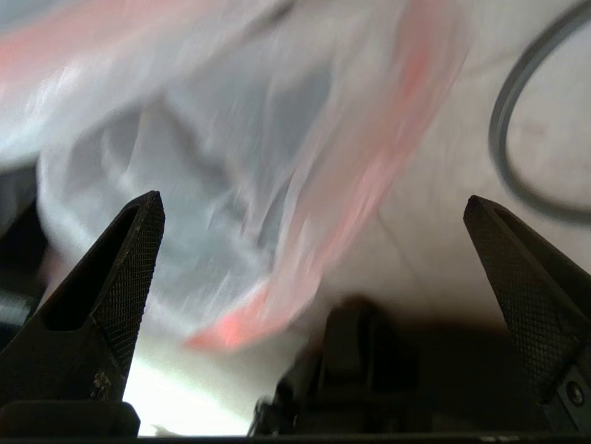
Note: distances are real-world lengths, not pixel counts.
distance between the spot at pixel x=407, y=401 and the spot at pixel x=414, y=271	0.159 m
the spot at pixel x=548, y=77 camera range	0.347 m
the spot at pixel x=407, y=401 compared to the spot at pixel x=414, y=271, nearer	the spot at pixel x=407, y=401
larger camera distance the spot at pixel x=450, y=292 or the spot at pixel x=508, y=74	the spot at pixel x=450, y=292
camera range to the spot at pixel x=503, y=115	0.365 m
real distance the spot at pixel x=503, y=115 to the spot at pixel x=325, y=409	0.379 m
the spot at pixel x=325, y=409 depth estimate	0.478 m
